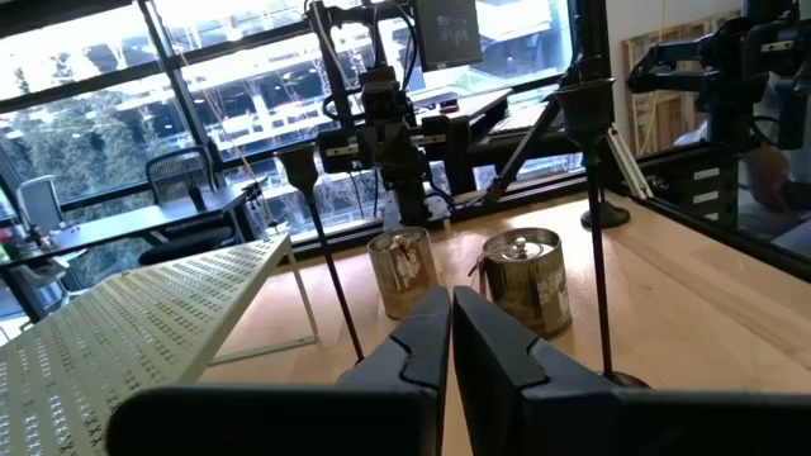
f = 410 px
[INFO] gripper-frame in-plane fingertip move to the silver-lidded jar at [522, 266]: right: 9 centimeters and down: 10 centimeters
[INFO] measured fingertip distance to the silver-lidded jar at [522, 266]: 27 centimeters
